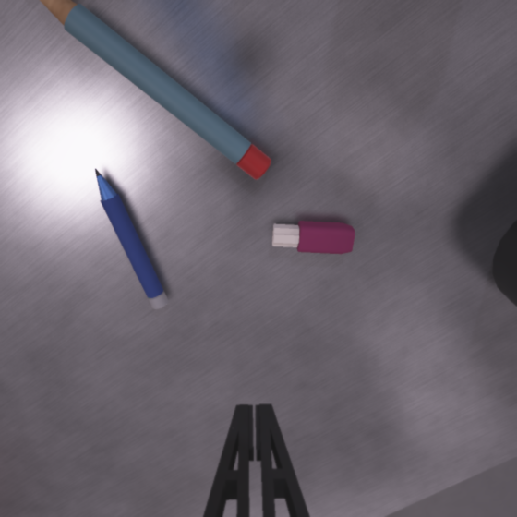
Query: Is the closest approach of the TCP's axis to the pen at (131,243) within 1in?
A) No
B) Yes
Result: A
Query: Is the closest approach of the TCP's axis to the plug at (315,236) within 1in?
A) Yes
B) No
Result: B
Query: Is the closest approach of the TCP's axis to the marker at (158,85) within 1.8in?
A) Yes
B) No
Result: B
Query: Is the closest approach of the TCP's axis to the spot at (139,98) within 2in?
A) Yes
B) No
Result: B
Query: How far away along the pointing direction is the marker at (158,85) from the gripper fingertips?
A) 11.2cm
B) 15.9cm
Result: A
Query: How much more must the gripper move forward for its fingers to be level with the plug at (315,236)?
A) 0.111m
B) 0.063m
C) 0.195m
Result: A
